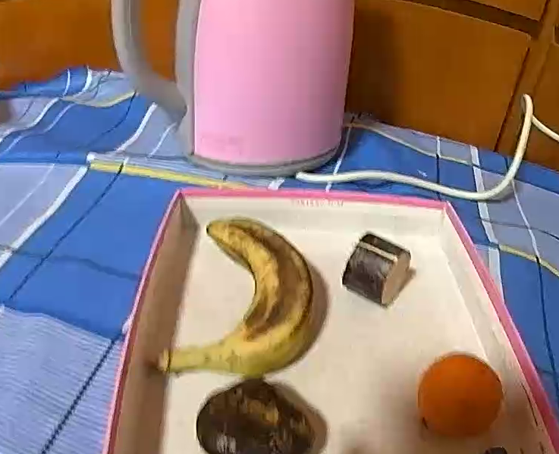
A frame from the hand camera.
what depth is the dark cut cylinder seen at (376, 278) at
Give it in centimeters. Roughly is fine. 24 centimeters
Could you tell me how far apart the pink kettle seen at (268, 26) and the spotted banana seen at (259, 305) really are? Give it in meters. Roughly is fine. 0.20 meters
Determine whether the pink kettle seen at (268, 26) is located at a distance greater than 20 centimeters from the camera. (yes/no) Yes
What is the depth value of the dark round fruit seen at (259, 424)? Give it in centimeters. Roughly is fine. 17 centimeters
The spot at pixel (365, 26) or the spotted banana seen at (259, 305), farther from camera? The spot at pixel (365, 26)
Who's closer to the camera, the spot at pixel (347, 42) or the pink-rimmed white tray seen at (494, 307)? The pink-rimmed white tray seen at (494, 307)
